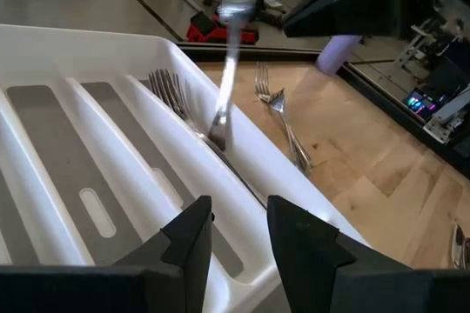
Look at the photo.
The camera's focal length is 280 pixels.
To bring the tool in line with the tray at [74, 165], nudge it left.
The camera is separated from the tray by 222 mm.
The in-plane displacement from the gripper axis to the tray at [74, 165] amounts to 121 mm to the left and 25 mm down.
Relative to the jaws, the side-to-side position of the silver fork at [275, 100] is 85 mm to the right.
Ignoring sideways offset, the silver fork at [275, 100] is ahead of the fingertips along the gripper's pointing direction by 355 mm.
